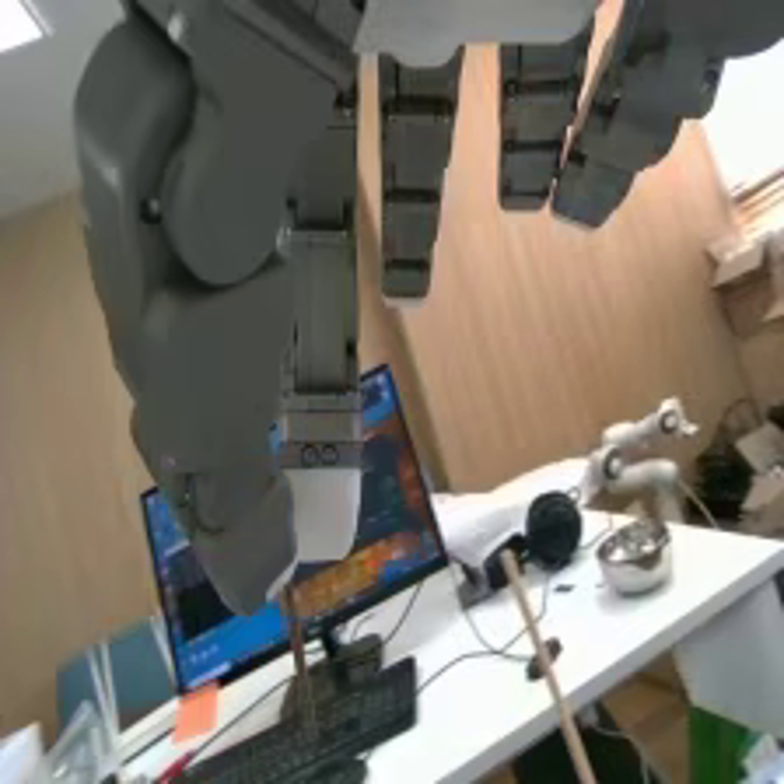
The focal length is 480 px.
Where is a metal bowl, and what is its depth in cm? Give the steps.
Pixel: (638, 558)
Opposite edges: (635, 523), (635, 593)
Apparent size = 593 - 523 = 70 px
Real size ≈ 9.9 cm
Depth = focal length * real size / apparent size = 480 * 9.9 / 70 = 67.9 cm
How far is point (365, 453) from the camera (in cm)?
95.0
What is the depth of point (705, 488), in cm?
269.7
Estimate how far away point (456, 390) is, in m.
2.504
